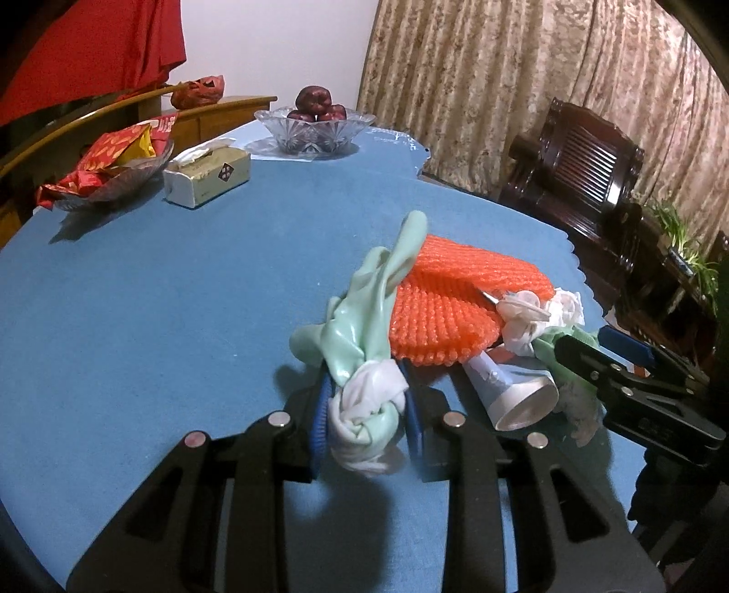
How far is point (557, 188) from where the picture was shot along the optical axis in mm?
1336

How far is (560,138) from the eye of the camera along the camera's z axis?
120.8cm

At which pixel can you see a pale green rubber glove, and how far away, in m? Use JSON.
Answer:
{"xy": [365, 319], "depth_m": 0.116}

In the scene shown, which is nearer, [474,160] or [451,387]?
[451,387]

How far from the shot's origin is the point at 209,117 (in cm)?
87.5

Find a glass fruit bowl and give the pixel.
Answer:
(315, 128)

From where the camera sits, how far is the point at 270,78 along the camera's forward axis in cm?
130.9

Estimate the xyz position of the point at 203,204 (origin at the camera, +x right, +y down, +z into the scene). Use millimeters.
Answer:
(-232, -135, 336)

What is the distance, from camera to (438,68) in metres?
1.550

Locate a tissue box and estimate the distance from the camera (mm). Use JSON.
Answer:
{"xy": [207, 176], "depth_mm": 313}

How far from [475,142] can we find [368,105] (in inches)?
39.49

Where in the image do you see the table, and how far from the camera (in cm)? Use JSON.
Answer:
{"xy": [137, 297], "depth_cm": 20.5}

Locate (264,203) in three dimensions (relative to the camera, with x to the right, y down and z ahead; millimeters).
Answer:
(-139, -130, 348)

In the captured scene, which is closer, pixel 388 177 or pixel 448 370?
pixel 448 370

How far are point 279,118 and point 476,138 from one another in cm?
184.1

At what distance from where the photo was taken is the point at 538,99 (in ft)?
4.135

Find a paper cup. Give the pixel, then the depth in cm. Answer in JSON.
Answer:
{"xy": [515, 388], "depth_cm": 14.8}

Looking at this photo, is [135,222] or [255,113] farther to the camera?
[255,113]

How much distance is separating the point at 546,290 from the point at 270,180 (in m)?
0.406

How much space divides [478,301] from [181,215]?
1.230 ft

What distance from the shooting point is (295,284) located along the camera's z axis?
24.7 cm

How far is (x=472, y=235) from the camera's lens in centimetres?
35.6
